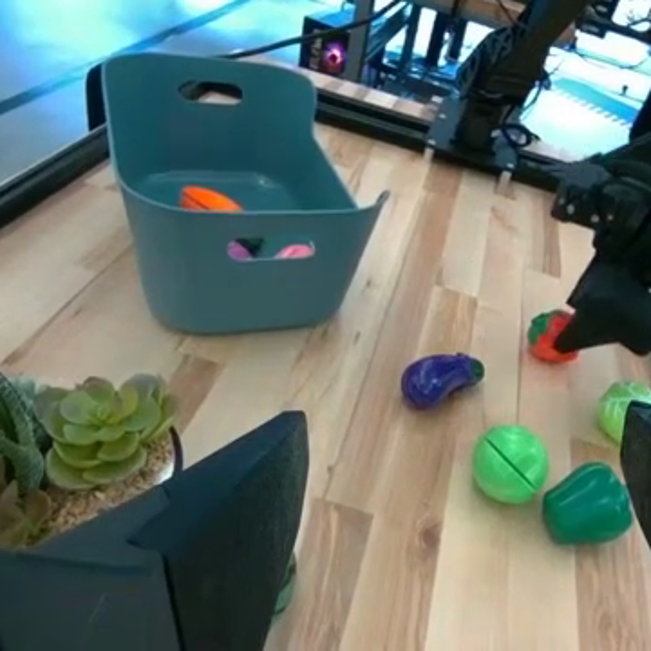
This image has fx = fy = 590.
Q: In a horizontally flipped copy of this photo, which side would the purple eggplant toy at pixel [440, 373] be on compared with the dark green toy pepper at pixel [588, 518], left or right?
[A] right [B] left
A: A
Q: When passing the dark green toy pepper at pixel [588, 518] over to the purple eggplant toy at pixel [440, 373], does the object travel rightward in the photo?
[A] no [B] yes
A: A
